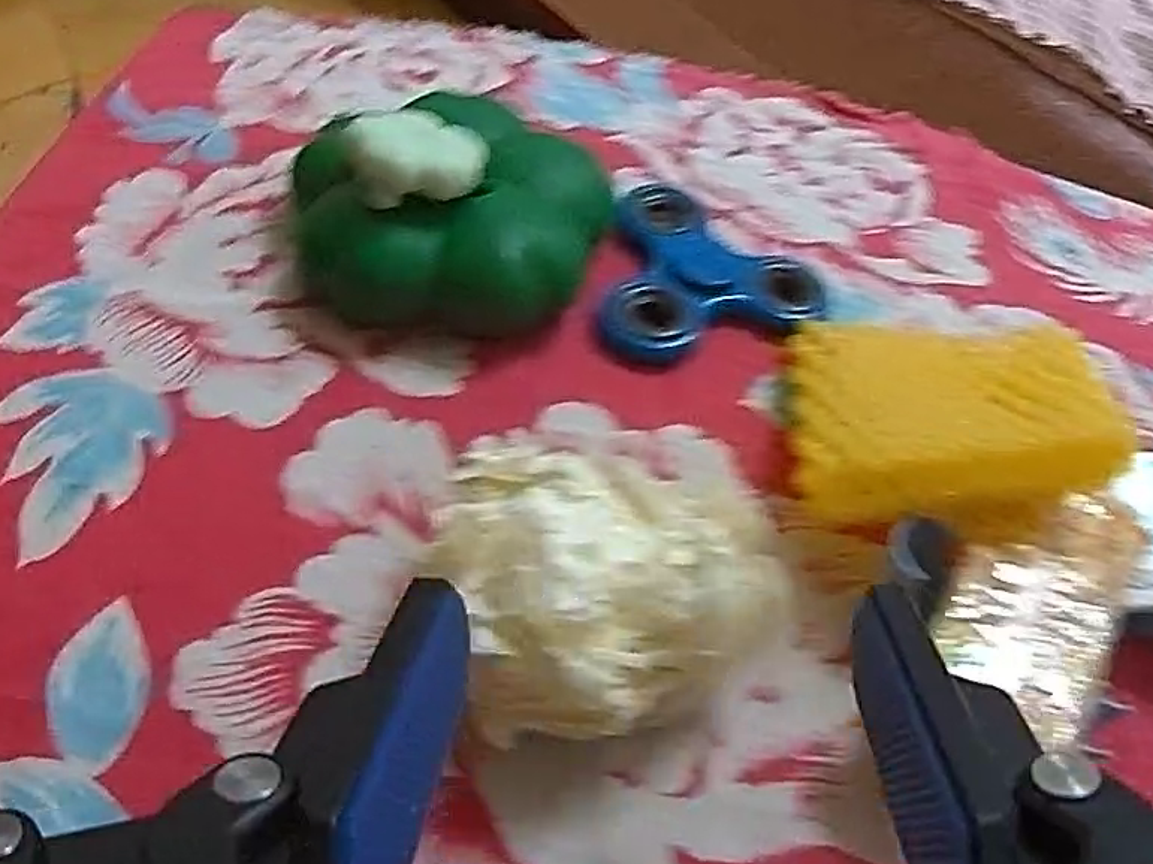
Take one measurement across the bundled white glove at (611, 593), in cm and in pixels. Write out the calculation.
Actual size ~ 5.2 cm
Edges: (570, 450), (649, 723)
Apparent size = sqrt((649 - 570)**2 + (723 - 450)**2) = 284 px
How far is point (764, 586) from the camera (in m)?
0.169
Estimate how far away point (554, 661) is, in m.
0.143
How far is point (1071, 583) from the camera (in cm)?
18.4
